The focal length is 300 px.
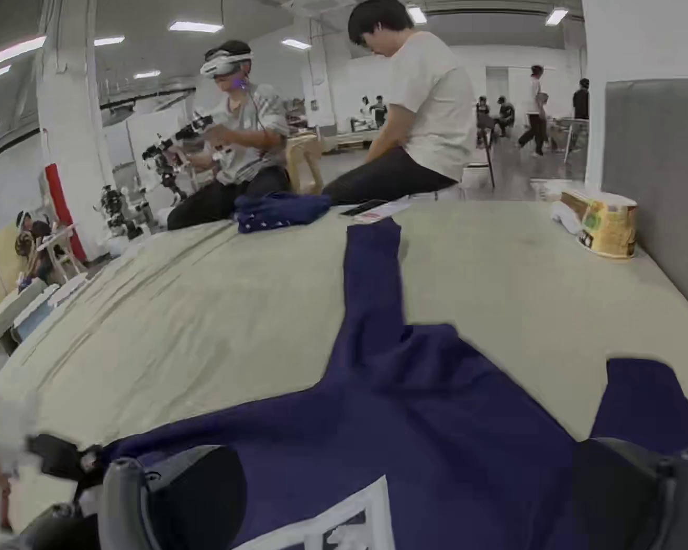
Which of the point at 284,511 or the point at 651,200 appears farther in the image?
the point at 651,200

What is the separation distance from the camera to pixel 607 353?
236 millimetres

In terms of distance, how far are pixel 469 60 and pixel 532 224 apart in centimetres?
818.0

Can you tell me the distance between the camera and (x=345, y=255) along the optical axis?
1.877 feet

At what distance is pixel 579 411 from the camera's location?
7.71 inches

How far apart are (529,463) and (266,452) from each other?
0.762 feet

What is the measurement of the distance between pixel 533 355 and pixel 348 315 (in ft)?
0.776

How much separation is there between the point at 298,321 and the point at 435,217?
442 mm

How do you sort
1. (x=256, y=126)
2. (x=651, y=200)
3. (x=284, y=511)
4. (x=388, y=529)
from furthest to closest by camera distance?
1. (x=256, y=126)
2. (x=651, y=200)
3. (x=284, y=511)
4. (x=388, y=529)

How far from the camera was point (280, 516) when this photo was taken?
0.620 ft

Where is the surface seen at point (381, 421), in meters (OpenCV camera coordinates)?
(0.030, 0.131, 0.243)

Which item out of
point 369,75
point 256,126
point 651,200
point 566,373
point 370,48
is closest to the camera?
point 566,373

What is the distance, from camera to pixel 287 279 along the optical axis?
552mm

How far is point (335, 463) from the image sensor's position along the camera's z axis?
0.728ft

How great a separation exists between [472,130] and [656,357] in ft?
3.134

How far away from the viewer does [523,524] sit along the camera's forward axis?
0.431 feet

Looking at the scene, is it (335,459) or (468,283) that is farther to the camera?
(468,283)

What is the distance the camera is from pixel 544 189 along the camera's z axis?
88.01 inches

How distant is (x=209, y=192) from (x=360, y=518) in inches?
60.10

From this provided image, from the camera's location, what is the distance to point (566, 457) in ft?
0.526

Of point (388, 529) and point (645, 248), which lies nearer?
point (388, 529)

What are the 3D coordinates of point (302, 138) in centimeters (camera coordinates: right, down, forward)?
(-23.2, -69.9, 144.7)

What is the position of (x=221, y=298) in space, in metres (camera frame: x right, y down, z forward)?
(-0.237, 0.041, 0.550)
